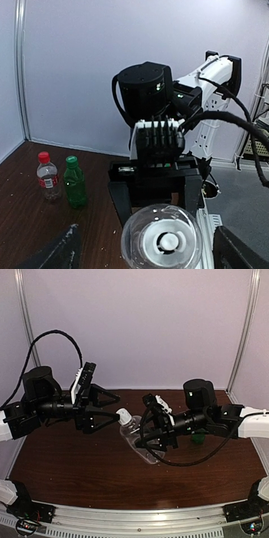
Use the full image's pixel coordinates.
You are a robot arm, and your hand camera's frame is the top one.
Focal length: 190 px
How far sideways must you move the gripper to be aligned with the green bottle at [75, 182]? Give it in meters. Left 0.187 meters.
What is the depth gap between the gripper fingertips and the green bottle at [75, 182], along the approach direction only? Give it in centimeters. 31.3 centimeters.
